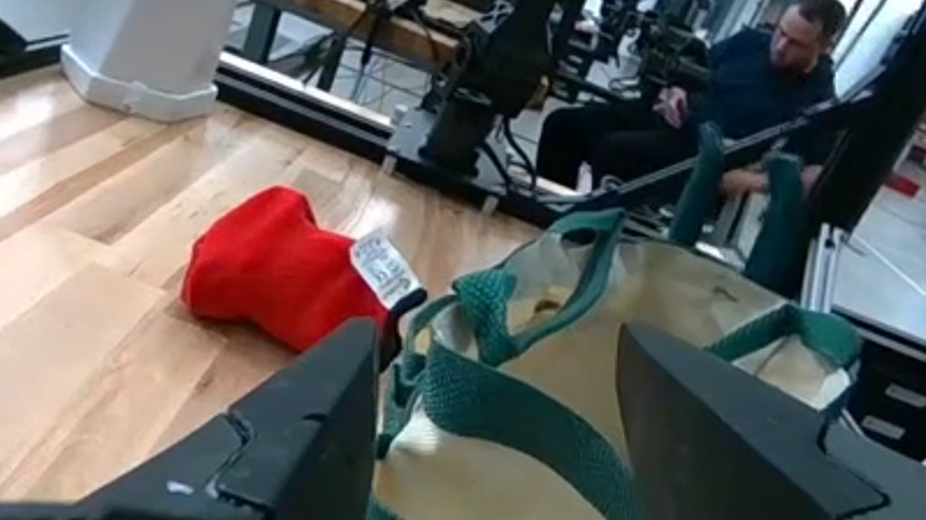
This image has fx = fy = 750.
Would the red glove seen at (270, 275) be on the right or left hand side of a person looking over the camera's shoulder? Return JSON.
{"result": "left"}

Turned upside down by a half turn, would the image show the red glove seen at (270, 275) in its right half? Return JSON.
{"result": "yes"}

